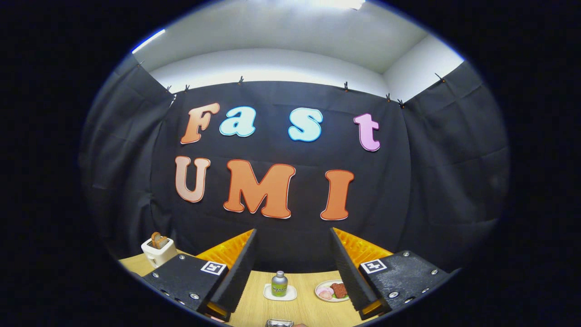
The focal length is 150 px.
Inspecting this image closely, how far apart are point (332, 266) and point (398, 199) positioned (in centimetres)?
59.6

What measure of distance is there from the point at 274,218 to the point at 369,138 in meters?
0.72

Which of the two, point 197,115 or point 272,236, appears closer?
point 272,236

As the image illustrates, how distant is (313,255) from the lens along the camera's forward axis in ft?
2.19

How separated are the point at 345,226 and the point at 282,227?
1.080ft

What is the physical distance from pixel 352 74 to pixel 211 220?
233.3 cm

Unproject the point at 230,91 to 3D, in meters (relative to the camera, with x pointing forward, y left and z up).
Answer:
(0.827, 0.442, 0.619)

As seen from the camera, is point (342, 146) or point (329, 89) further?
point (329, 89)

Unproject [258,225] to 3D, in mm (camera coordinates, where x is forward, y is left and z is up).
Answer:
(684, 182, -325)

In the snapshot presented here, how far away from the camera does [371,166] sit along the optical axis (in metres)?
0.74

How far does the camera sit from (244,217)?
2.260 feet

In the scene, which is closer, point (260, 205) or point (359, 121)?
point (260, 205)

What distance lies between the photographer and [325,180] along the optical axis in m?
0.72

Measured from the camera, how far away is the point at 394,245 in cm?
67.1

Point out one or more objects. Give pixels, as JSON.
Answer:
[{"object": "desk", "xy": [254, 304]}]

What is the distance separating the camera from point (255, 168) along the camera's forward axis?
72.1cm

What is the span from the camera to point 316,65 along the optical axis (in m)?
1.47

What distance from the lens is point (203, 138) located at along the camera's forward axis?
748 millimetres
